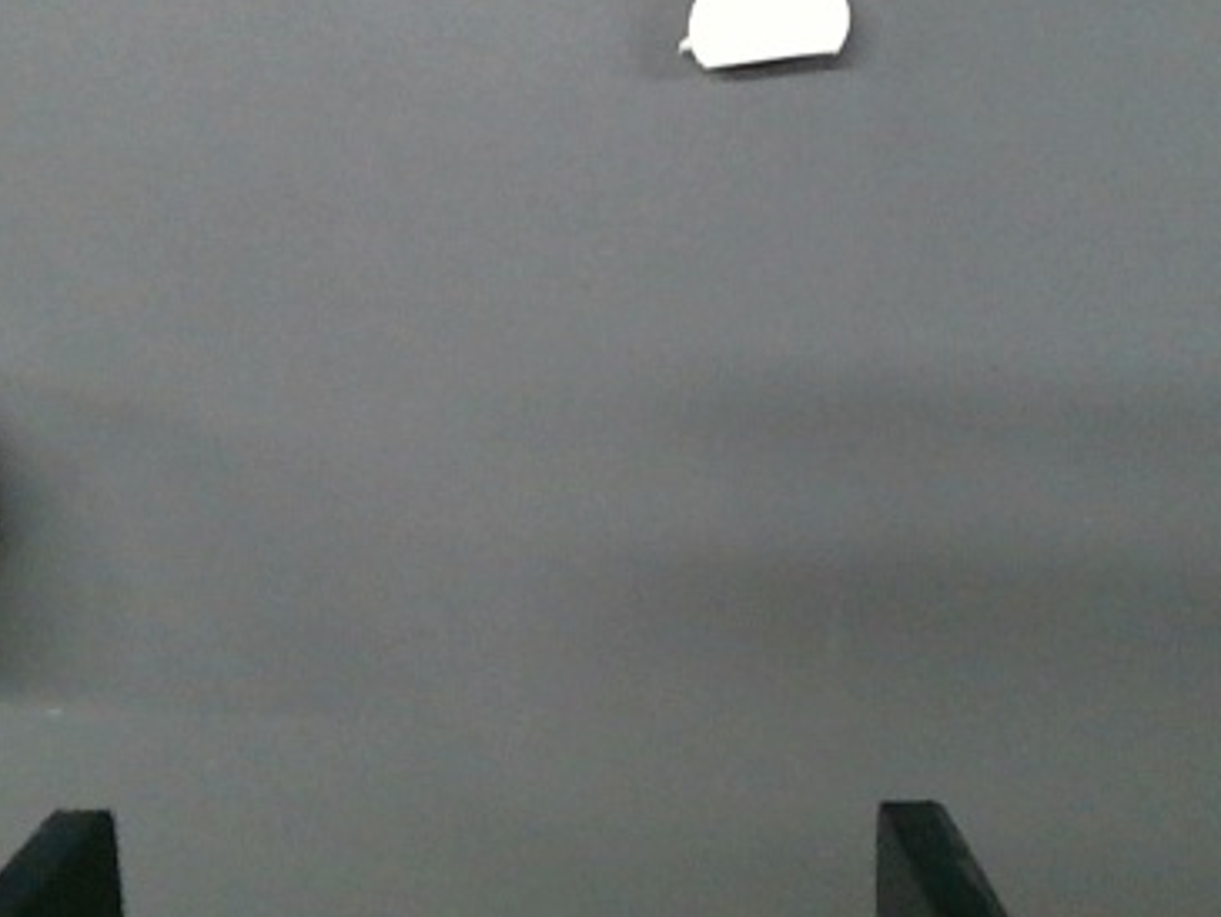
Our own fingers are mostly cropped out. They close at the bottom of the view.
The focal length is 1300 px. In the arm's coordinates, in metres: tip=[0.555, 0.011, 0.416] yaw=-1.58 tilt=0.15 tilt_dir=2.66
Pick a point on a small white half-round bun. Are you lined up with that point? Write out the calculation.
Small white half-round bun: pixel (771, 8)
Going straight down, the gripper lands at: (628, 326)
Offset right in the image ≈ 0.060 m
Offset up in the image ≈ 0.133 m
Image right, in the arm's axes = (cos(yaw), sin(yaw)) = (cos(-1.58), sin(-1.58)) = (-0.009, -1.000)
Image up, in the arm's axes = (-sin(yaw), cos(yaw)) = (1.000, -0.009)
Move = offset right * image right + offset up * image up = 0.060 * (-0.009, -1.000) + 0.133 * (1.000, -0.009) = (0.132, -0.061) m
Goal = tip + move = (0.555, 0.011) + (0.132, -0.061) = (0.687, -0.050) m
Length of the move = sqrt(0.132^2 + (-0.061)^2) = 0.145 m
Lined up (within 0.02 m)? 0.145 >= 0.02, so no
